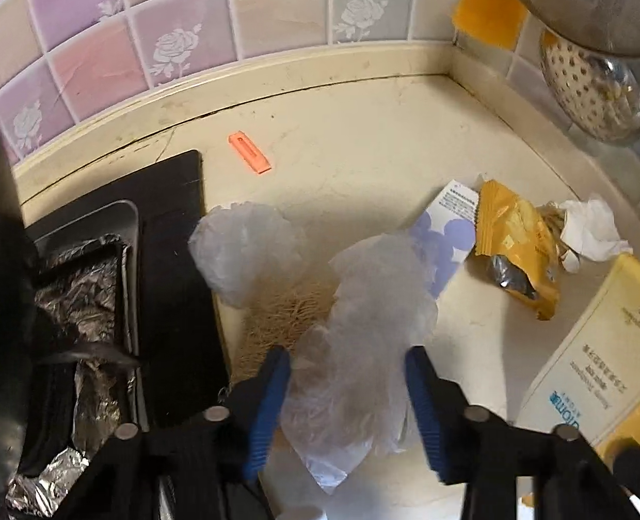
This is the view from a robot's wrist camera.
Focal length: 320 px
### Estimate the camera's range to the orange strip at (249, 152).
273 mm.

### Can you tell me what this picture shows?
A black gripper with two blue-padded fingers reaches over a cluttered kitchen counter strewn with wrappers and clear plastic.

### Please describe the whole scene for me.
A pale corner counter is littered with crumpled clear plastic, a yellow wrapper, a white tissue and a small orange piece. A black stove surface with crinkled foil sits on the left, and pastel tiles, some with white flowers, line the wall behind. Two dark gripper fingers with blue pads reach in from the bottom.

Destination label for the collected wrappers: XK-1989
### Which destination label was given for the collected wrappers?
The collected wrappers go to the destination labelled XK-1989.

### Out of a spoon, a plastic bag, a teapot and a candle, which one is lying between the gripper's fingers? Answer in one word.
Bag

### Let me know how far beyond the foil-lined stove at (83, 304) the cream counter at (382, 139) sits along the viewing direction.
104 mm.

